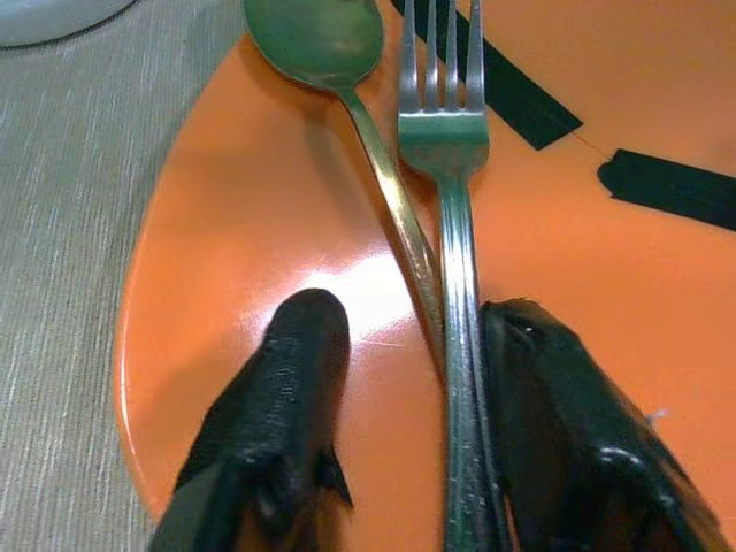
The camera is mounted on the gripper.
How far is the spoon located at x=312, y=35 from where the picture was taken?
Looks like 141 millimetres.
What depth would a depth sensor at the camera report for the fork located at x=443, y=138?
128 millimetres from the camera.
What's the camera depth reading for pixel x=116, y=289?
The depth is 124 millimetres.
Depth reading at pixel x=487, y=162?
The depth is 127 millimetres.
